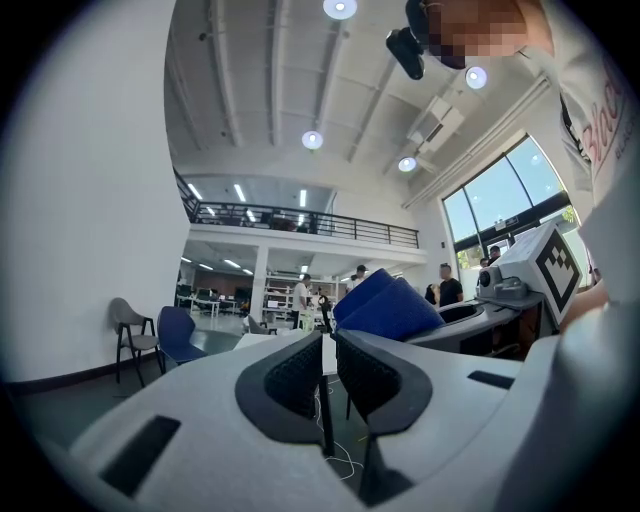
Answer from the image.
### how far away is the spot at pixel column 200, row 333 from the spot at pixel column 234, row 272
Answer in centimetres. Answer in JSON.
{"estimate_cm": 459}

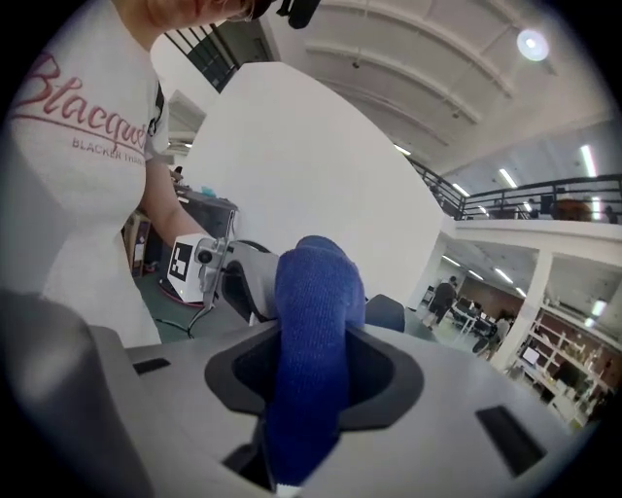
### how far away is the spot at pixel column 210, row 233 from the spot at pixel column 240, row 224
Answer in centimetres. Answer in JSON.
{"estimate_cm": 57}

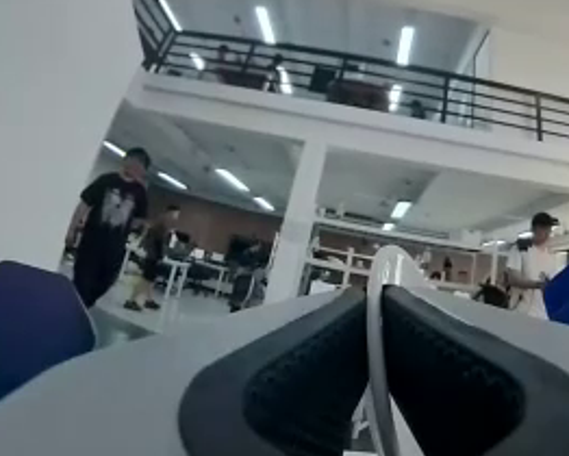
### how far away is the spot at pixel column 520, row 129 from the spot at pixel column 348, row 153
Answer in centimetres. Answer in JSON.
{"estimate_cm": 219}

